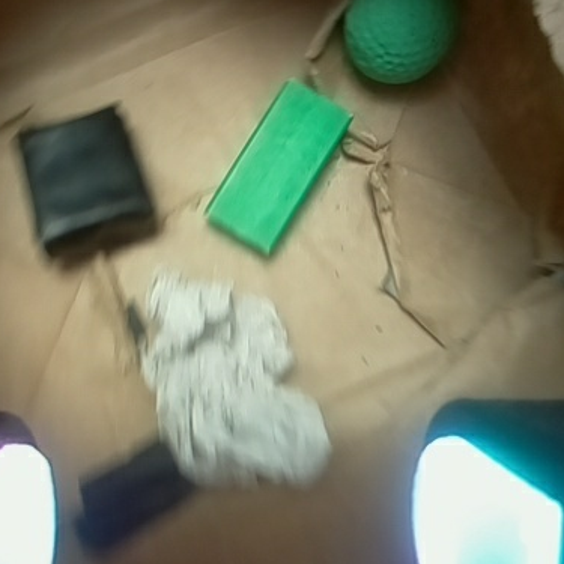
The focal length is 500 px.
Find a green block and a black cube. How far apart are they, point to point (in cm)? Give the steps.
Green block: pixel (277, 166), depth ≈ 18.8 cm
Black cube: pixel (83, 179), depth ≈ 17.4 cm
Gap in the image plane ≈ 7.0 cm
Depth gap = 18.8 - 17.4 = 1.4 cm
Straight-line distance = √(gap in the image plane² + depth gap²) = √(7.0² + 1.4²) = 7.1 cm
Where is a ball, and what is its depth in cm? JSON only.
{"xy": [400, 27], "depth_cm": 17.4}
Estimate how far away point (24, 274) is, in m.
0.196
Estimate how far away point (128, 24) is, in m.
0.208
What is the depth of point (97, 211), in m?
0.171
